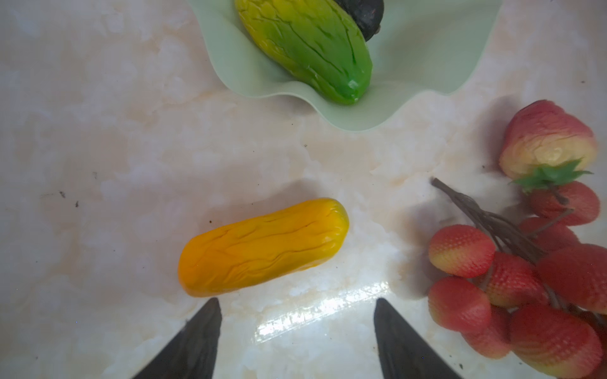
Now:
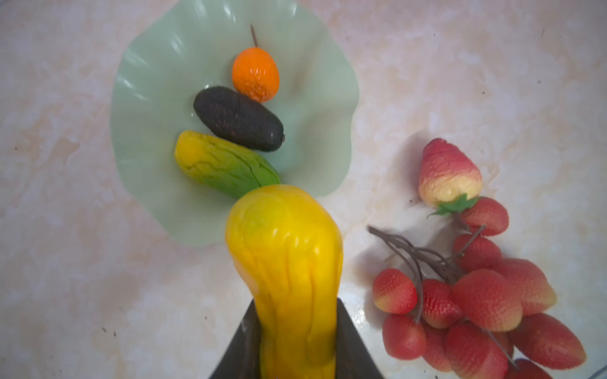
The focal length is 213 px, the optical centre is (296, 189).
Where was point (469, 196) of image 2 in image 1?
[578, 166]
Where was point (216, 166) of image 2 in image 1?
[301, 11]
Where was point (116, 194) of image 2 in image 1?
[130, 25]
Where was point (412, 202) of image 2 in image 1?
[484, 168]
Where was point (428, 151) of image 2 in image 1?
[531, 110]
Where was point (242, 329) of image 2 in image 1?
on the gripper
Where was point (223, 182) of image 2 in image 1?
[301, 38]
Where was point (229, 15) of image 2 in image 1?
out of view
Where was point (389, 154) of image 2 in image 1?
[474, 109]
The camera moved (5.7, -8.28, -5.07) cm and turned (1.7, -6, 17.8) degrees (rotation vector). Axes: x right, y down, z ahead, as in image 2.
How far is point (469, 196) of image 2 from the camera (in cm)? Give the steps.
In image 1: (578, 166)
Lens distortion: small
Corrected for the turn = (578, 166) rotated by (-1.7, 6, -17.8) degrees = (622, 67)
Parallax in x = 622 - 469 = 153 px
Pixels from centre = 622 - 296 = 326 px
Depth = (focal length * move right - pixels from centre * move ahead) / parallax = (213 * 5.7 - 326 * (-5.07)) / 153 = (1214.1 - (-1652.82)) / 153 = 2866.92 / 153 = 18.7 cm
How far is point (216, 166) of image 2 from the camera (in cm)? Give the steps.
In image 1: (301, 11)
Lens distortion: small, but non-square pixels can throw off triangulation
Estimated depth: about 19.2 cm
